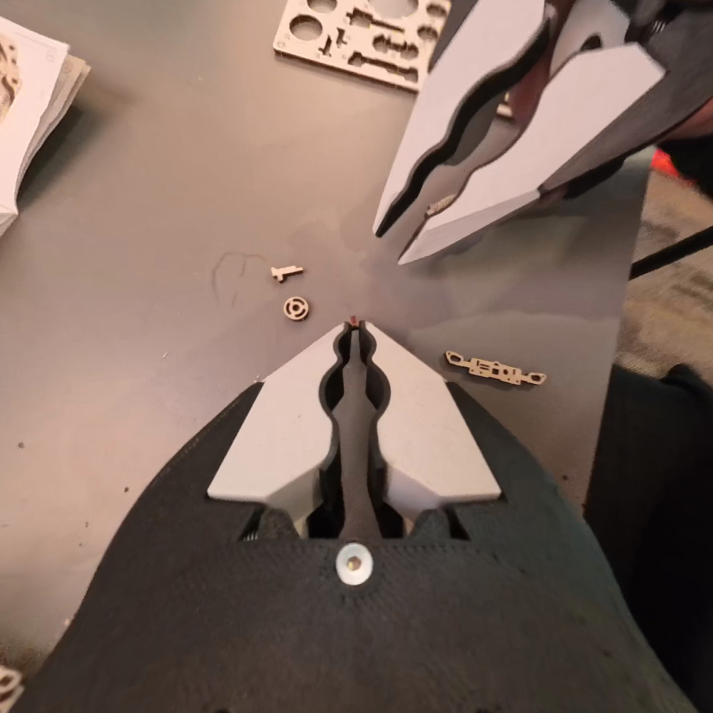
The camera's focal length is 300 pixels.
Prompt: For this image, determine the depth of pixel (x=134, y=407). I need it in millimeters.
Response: 146

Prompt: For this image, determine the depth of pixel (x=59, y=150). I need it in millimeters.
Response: 165

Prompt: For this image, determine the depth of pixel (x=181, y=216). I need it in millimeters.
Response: 166

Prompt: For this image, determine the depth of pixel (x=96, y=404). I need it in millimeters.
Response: 144

